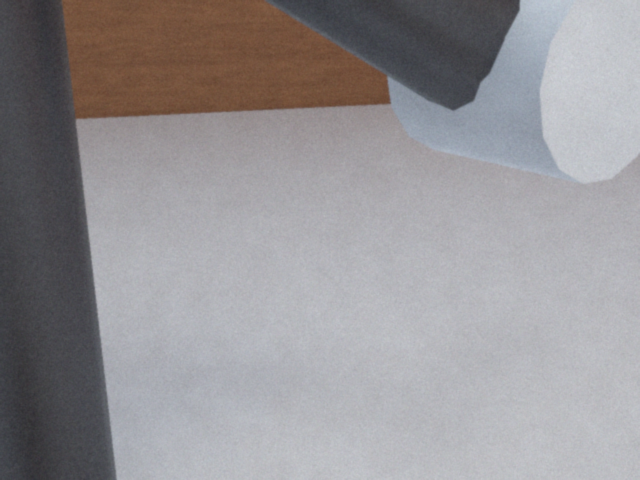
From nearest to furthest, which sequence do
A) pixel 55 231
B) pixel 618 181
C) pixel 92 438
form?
pixel 55 231, pixel 92 438, pixel 618 181

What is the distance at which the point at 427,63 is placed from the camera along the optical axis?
0.422 meters

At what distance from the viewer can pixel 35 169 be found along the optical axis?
375 mm

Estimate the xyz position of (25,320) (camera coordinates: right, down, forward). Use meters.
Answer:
(-0.115, 0.032, 0.387)

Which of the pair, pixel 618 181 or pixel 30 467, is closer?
pixel 30 467

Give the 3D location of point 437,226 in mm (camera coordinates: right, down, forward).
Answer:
(196, -23, 1646)

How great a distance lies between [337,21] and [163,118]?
233.6 cm

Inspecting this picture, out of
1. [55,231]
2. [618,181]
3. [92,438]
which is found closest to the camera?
[55,231]

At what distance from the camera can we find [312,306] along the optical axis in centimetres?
124.7

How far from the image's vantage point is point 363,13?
404mm

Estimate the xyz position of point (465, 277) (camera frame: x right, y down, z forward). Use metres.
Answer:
(0.203, 0.052, 1.379)

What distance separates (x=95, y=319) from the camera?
0.423m

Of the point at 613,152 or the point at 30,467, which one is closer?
the point at 30,467

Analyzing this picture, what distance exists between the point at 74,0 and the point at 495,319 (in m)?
1.747

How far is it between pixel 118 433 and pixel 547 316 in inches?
22.82

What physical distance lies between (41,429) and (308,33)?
258.5 centimetres

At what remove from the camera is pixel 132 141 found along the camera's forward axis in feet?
7.679

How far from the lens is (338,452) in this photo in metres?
0.876

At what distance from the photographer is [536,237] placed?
1595 mm

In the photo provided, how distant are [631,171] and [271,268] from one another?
1069mm

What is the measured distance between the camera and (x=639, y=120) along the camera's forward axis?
0.450m

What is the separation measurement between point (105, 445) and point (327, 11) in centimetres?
20.9

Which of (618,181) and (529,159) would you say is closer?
(529,159)
